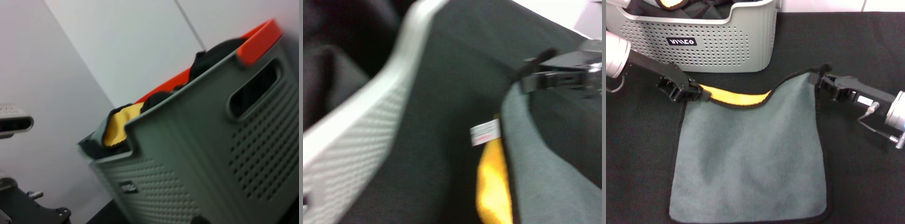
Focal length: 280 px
1. For this image, determine the depth of the box wall seen at (364, 126).
roughly 18.1 cm
2. Which is further into the scene, the point at (394, 63) or the point at (433, 70)?
the point at (433, 70)
3. Estimate the depth separation of the point at (324, 80) relative to the point at (319, 140).
roughly 2.5 cm
4. The point at (411, 114) — depth?
roughly 37.3 cm
5. Given 30 cm, is the point at (363, 168) nearer the camera than that? Write 1 for yes and 0 for no.
1
6. Say the depth of the point at (372, 154).
roughly 23.5 cm
